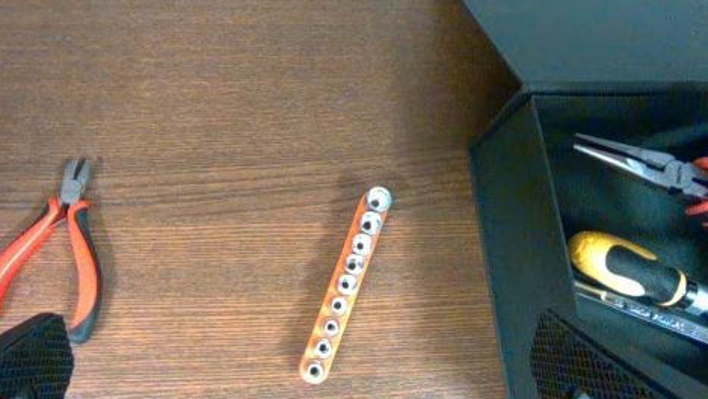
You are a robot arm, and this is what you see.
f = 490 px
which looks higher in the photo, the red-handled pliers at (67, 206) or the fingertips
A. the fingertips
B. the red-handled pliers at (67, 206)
B
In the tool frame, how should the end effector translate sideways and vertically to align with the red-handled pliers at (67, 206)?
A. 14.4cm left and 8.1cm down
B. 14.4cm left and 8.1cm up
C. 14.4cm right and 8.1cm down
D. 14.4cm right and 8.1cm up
A
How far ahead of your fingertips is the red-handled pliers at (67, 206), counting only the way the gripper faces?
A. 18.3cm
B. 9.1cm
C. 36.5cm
A
